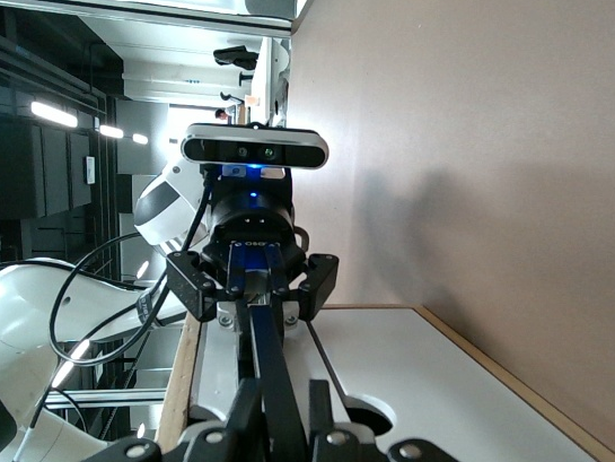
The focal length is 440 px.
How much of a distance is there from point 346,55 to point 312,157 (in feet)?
1.40

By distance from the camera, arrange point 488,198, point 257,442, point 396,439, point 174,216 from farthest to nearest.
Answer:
point 174,216 > point 488,198 > point 396,439 > point 257,442

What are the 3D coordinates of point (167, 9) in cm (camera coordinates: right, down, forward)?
(-36.2, -57.2, 115.1)

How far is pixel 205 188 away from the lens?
0.33 metres

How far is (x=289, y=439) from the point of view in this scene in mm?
127

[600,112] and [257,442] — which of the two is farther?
[600,112]

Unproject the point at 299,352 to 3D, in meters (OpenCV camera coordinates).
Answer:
(-0.005, 0.075, 0.266)

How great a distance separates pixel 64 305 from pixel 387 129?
1.315ft

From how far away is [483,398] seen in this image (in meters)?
0.22

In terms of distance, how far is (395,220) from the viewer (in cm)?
46.7

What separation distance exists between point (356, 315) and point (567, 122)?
0.637 ft

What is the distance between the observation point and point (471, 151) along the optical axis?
1.064ft

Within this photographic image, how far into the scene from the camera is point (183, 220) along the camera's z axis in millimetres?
398

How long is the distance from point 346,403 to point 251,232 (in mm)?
139

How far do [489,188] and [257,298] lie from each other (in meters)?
0.17

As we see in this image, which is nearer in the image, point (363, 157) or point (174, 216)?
point (174, 216)

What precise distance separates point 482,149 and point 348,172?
1.167 ft

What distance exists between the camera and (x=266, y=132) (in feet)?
1.01

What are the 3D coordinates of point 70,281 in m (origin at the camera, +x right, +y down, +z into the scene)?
(-0.240, 0.052, 0.443)

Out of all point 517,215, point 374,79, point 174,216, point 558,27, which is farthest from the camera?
point 374,79

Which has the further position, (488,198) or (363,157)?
(363,157)

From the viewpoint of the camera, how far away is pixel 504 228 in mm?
281

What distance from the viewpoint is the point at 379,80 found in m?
0.53
